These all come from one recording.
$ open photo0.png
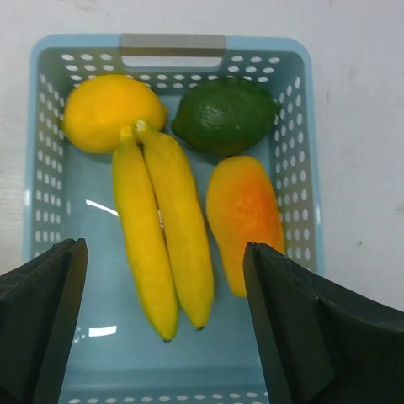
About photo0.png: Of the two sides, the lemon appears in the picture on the left.
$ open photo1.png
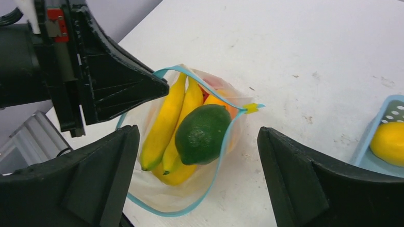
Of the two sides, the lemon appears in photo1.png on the right.
